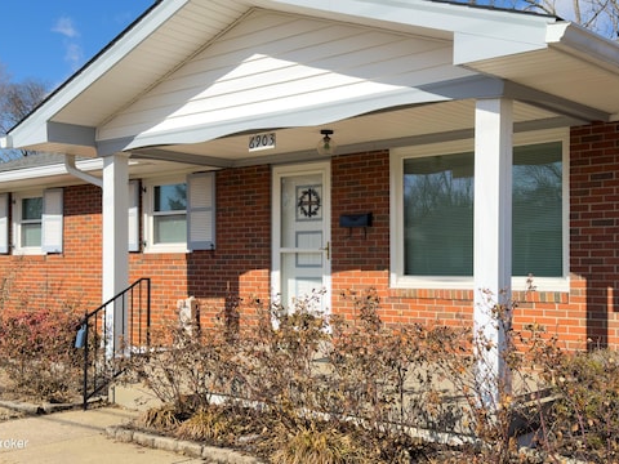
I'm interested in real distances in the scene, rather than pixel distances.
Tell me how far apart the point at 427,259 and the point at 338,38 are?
2.77m

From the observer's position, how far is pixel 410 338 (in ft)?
17.0

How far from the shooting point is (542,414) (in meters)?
4.87

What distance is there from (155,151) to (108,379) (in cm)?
259

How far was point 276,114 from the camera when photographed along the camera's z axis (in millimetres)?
7000

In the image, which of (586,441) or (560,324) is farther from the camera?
(560,324)

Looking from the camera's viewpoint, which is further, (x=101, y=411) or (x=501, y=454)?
(x=101, y=411)

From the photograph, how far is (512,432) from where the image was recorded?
5.18m

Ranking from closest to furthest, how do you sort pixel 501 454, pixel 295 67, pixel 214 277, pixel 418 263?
pixel 501 454 → pixel 295 67 → pixel 418 263 → pixel 214 277

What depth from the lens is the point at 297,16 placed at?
6.79m

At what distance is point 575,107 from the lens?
20.6 ft

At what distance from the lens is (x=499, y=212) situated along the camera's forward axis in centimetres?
544

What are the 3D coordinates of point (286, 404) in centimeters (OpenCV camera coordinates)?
(-16, 125, 562)

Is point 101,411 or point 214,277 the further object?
point 214,277

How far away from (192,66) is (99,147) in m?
1.75

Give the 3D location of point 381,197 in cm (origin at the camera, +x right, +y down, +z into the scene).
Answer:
(79, -38, 851)

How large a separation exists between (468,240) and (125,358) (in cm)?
356

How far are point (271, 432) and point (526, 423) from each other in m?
1.92

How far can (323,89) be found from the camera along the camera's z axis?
21.7 ft

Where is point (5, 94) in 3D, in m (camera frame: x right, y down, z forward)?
(-15.80, -7.15, 40.44)

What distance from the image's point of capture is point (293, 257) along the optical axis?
9.58 meters

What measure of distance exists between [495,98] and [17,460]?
4.53 metres

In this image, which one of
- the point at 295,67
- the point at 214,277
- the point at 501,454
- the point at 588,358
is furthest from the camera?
the point at 214,277
